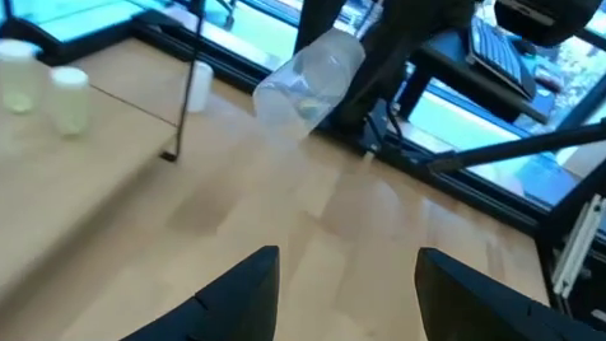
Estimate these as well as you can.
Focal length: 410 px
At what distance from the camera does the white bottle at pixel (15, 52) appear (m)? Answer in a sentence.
From where the picture was taken, the white bottle at pixel (15, 52) is about 0.345 metres away.
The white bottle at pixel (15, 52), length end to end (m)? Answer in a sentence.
The length of the white bottle at pixel (15, 52) is about 0.065 metres.
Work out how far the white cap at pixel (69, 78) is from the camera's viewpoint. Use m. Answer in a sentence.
Looking through the camera, the white cap at pixel (69, 78) is about 0.345 metres away.
